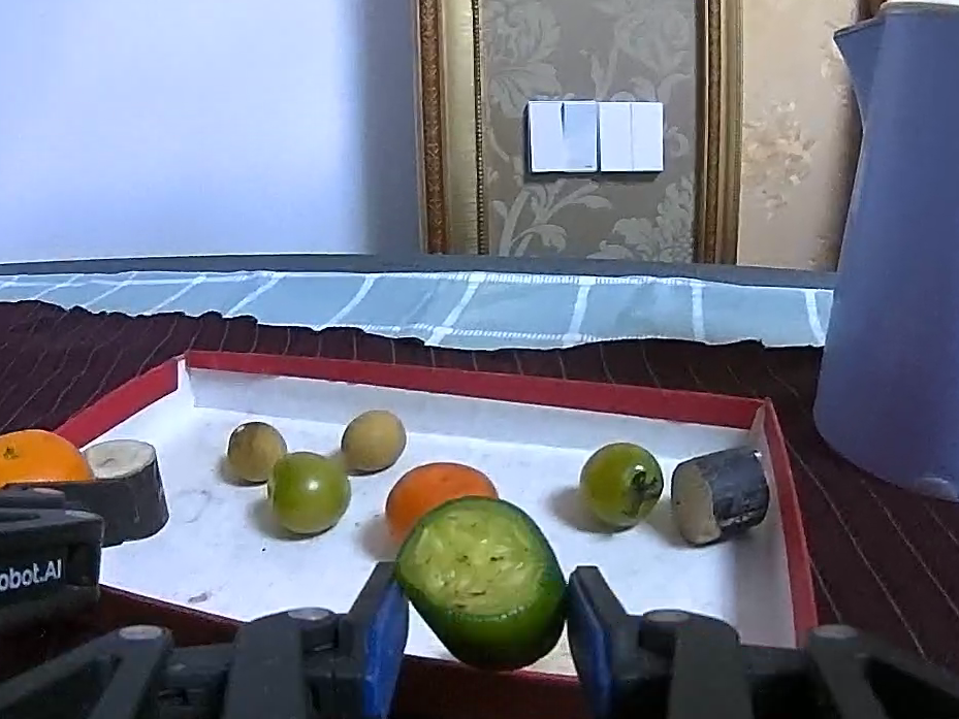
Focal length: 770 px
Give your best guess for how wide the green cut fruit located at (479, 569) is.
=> about 2.6 centimeters
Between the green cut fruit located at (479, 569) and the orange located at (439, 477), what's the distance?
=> about 15.4 centimeters
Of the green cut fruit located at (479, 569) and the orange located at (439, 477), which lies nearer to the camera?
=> the green cut fruit
